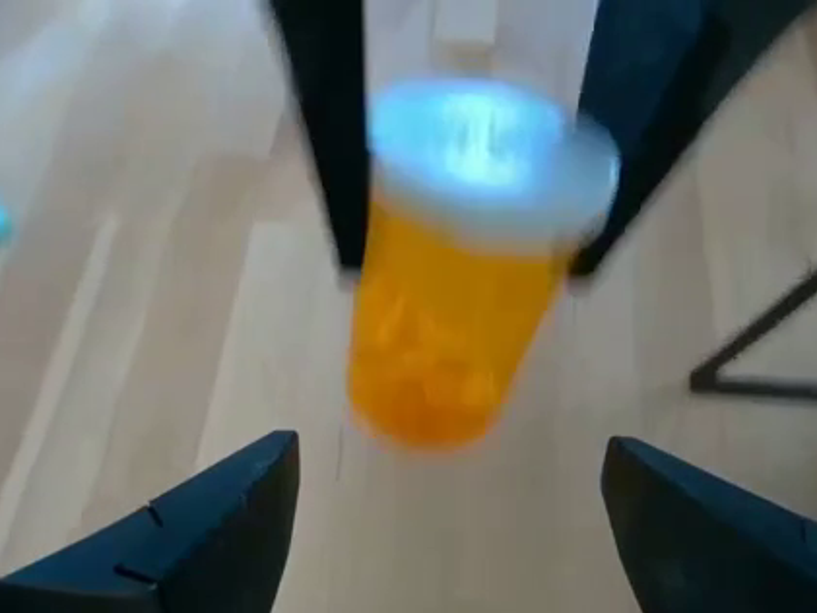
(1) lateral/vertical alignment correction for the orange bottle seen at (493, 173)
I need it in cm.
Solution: Needs 0.6cm right and 4.8cm up to point at the orange bottle seen at (493, 173).
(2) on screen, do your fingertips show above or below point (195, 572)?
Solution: The fingertips appear above point (195, 572) in the photo.
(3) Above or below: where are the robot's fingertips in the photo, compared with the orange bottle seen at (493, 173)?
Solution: The robot's fingertips appear below the orange bottle seen at (493, 173) in the photo.
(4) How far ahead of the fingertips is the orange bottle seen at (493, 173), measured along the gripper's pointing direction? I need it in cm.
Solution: 1.0cm in the pointing direction.
